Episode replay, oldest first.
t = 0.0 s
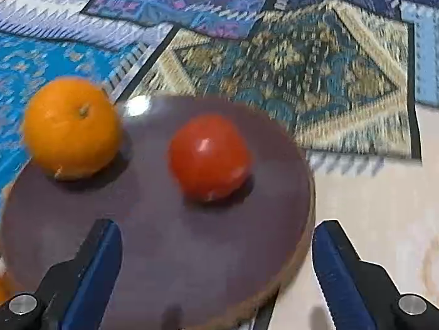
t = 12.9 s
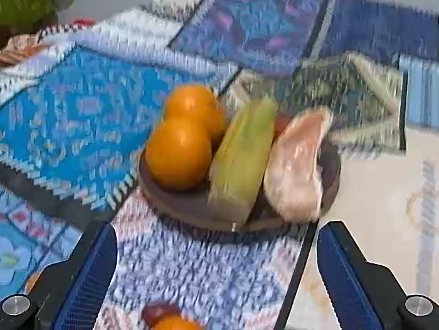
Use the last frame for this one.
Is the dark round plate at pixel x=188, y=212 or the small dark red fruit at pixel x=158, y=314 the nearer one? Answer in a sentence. The small dark red fruit is closer to the camera.
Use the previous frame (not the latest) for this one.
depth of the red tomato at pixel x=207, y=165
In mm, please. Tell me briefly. Somewhere near 212 millimeters.
